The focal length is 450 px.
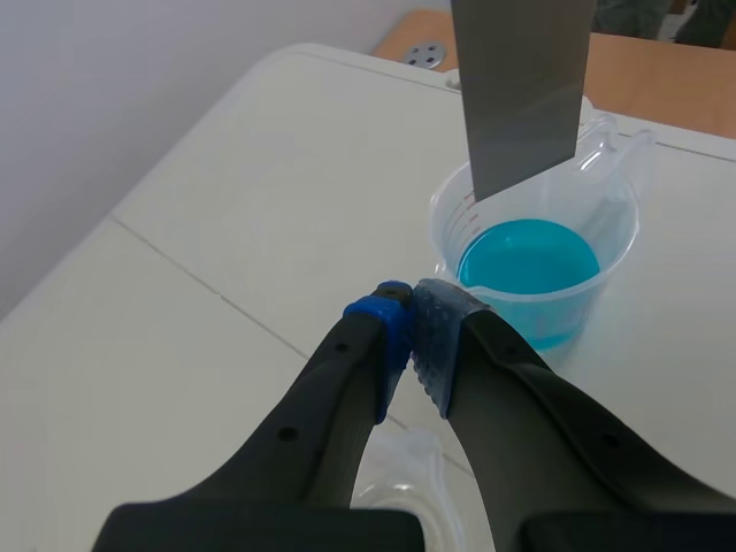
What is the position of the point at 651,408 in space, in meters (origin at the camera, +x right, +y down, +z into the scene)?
(0.145, 0.064, 0.233)

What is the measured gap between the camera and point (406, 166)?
1.188 ft

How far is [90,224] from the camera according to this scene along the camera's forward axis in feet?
1.845

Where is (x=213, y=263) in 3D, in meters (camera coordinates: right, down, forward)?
(-0.130, -0.017, 0.369)

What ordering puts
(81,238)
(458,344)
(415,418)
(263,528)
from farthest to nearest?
(81,238), (415,418), (458,344), (263,528)

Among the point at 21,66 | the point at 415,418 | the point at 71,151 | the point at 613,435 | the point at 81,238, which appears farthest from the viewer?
the point at 81,238

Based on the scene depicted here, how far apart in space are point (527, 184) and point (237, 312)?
220 millimetres

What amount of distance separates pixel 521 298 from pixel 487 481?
130mm

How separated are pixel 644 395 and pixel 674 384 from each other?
16 mm

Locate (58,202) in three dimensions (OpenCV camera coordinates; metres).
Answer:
(-0.368, -0.096, 0.524)

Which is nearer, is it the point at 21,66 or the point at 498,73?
the point at 498,73

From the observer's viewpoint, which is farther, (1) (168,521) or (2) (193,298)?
(2) (193,298)

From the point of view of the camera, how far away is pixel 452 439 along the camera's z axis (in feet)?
0.829

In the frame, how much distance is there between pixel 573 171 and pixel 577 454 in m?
0.207

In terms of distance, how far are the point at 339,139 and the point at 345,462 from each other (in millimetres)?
356

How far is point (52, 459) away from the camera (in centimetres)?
32.2

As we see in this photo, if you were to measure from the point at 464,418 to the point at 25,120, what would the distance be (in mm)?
567

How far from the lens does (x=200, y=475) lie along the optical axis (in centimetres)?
28.5

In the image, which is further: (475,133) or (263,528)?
(475,133)

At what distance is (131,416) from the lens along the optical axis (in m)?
0.320

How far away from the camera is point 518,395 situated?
0.080 metres

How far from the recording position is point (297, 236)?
1.176ft

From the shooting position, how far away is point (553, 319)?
0.231 m
